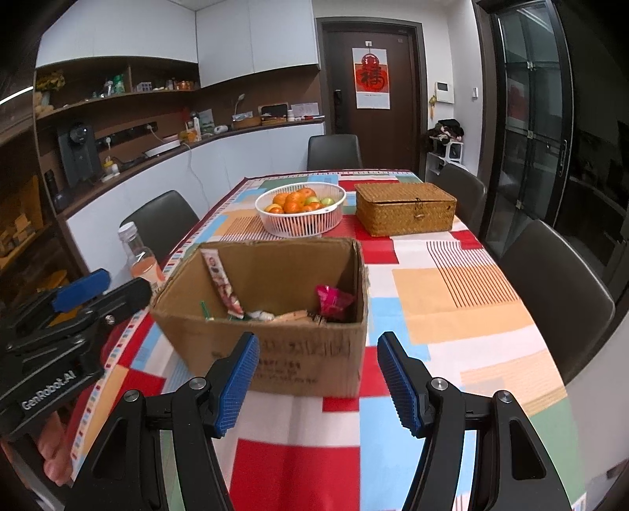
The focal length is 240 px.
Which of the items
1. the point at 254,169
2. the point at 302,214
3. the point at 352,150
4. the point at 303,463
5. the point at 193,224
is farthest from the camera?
the point at 254,169

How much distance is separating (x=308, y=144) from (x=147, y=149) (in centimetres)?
125.7

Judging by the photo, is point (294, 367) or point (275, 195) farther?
point (275, 195)

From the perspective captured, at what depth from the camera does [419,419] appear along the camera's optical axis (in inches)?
2.59

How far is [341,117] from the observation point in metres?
2.018

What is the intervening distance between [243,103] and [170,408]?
7.980 ft

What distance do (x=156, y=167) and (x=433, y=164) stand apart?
7.367ft

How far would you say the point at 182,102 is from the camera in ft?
5.282

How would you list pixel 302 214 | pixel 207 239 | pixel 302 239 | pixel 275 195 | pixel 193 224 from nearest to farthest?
pixel 302 239
pixel 302 214
pixel 207 239
pixel 275 195
pixel 193 224

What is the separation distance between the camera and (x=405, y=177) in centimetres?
100.9

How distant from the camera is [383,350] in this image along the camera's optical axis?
0.110 m

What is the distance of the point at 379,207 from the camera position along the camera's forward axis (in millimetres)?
540

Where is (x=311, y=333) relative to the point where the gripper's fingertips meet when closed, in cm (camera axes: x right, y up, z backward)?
(-0.7, -1.4, -6.4)

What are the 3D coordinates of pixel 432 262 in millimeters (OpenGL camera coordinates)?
(249, 18, -488)

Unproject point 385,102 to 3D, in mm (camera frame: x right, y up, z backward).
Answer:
(655, 1638, -1882)

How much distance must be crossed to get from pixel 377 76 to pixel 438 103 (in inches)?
24.75

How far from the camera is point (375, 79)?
173.7cm

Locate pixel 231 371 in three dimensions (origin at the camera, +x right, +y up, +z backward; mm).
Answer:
(-35, -40, -87)

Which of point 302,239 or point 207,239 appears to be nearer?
point 302,239

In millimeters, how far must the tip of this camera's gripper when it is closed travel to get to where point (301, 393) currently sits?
189

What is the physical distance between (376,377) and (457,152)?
7.147ft

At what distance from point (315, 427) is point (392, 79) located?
2.619 m

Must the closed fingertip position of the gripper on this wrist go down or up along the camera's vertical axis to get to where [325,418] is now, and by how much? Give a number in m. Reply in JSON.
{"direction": "down", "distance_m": 0.146}

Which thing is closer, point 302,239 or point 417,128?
point 302,239

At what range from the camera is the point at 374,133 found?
2092 millimetres

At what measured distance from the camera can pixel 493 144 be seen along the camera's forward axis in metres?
1.288

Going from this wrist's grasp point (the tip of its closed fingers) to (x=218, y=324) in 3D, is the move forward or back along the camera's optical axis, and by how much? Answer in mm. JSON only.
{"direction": "forward", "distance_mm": 73}
